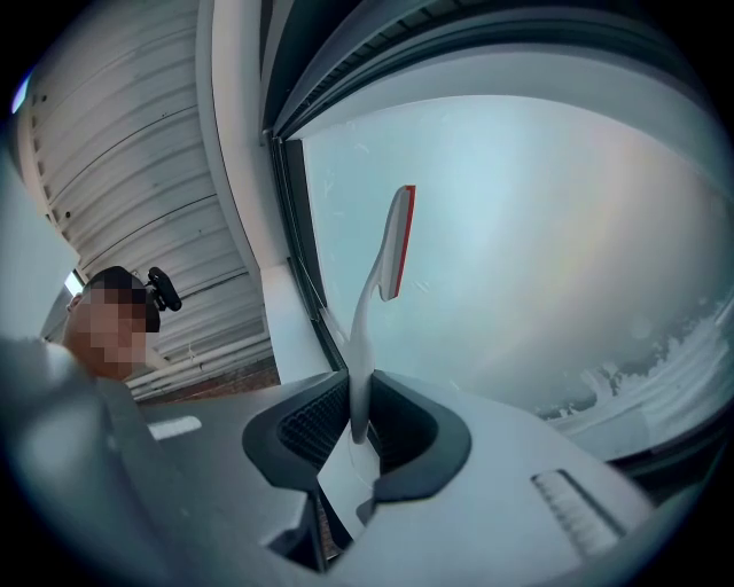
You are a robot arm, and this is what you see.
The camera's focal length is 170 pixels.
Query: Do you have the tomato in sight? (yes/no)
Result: No
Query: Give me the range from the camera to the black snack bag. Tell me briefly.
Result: I don't see any black snack bag in this image.
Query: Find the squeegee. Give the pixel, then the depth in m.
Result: (392, 243), 0.118 m
